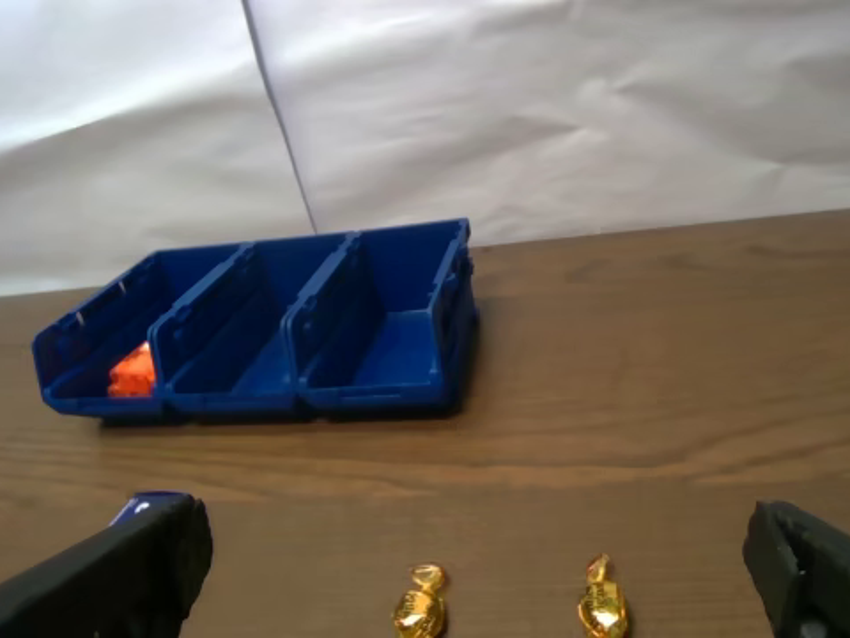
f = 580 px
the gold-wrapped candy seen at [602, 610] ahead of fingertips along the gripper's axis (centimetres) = 8
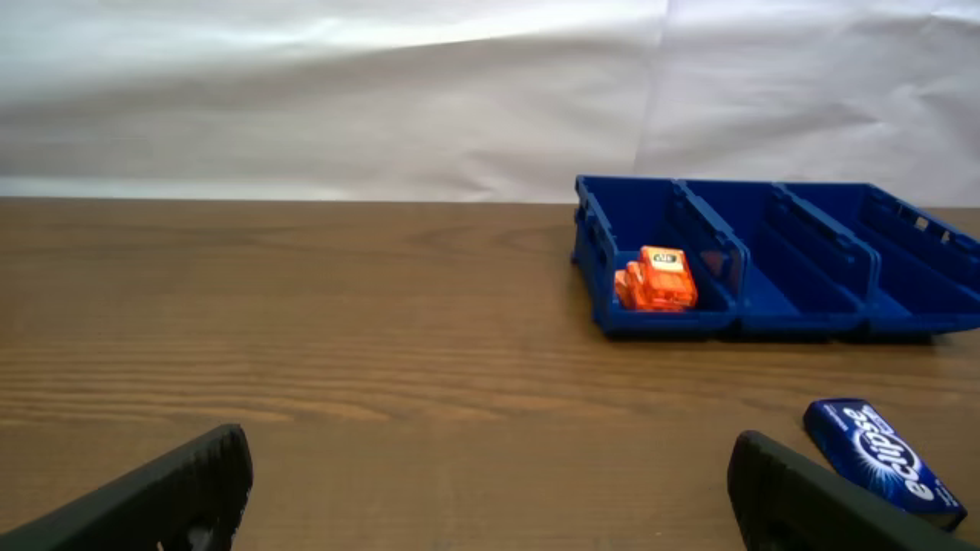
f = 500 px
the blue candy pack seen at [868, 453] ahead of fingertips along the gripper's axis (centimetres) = 14
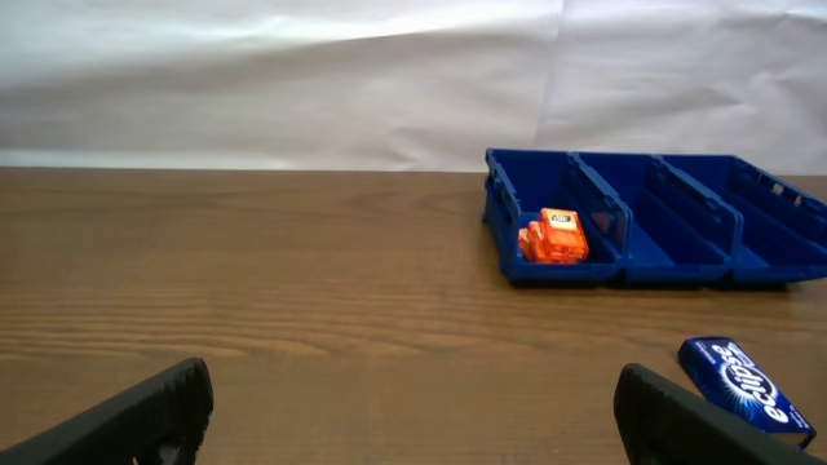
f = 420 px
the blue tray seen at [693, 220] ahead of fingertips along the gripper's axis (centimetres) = 32
